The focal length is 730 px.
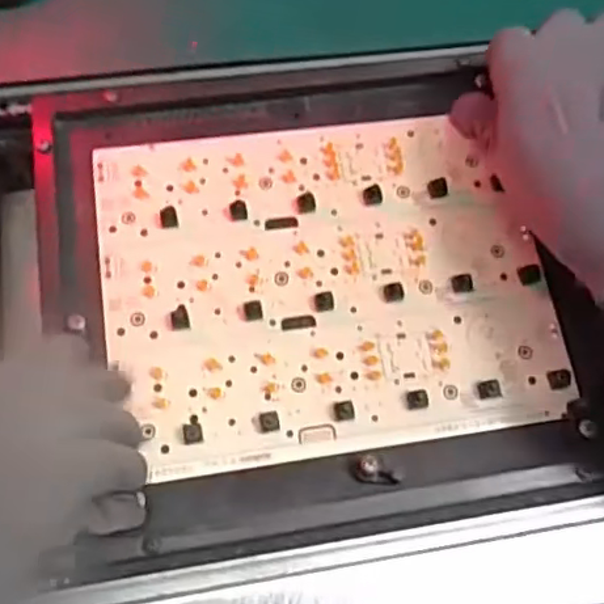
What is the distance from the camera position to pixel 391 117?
0.393m

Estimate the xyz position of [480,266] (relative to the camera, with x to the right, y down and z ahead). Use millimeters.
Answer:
(90, -18, 367)

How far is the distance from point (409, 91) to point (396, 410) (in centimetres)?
17.5

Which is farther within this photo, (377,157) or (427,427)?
(377,157)

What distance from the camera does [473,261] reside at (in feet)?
1.207

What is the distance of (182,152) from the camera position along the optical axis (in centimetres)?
37.5

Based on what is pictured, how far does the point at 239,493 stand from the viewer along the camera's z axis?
0.328 m

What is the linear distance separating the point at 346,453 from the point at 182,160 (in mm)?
169

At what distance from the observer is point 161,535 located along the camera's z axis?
318 millimetres

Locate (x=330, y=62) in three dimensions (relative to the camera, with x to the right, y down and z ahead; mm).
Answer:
(16, -133, 400)

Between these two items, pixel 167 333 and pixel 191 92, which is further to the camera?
pixel 191 92

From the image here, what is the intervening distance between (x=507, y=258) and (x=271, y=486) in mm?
162

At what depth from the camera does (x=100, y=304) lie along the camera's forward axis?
0.346m

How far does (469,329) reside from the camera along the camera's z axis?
0.358 metres

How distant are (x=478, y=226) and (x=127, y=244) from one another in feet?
0.584

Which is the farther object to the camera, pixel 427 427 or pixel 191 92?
pixel 191 92

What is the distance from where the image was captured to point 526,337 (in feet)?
1.174

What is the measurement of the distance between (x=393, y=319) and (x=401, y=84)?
0.134 metres

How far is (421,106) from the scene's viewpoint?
0.394 m

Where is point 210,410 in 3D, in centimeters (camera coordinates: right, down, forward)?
(-4.2, 5.0, 33.6)

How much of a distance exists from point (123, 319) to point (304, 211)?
104 millimetres
